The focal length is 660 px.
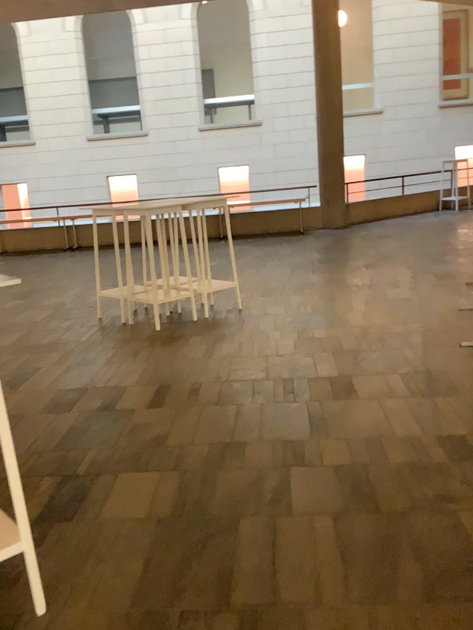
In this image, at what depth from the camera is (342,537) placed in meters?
2.66

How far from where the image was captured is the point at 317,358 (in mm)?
4989

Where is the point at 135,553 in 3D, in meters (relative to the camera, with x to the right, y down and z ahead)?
(-0.40, 0.94, 2.63)

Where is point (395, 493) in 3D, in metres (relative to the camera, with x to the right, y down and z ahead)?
(0.70, 0.79, 2.97)

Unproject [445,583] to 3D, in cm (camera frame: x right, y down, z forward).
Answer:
(72, 93, 234)

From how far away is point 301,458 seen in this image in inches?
133

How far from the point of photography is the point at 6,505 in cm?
272

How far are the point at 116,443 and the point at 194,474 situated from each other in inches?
25.5

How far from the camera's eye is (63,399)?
14.7 ft

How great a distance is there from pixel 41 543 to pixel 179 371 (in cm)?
230

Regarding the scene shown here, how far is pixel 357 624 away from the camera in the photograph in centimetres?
216

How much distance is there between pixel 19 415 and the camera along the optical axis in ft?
13.9

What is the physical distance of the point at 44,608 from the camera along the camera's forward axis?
2317 mm

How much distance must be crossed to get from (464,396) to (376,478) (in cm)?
118

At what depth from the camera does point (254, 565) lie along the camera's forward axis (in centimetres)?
250
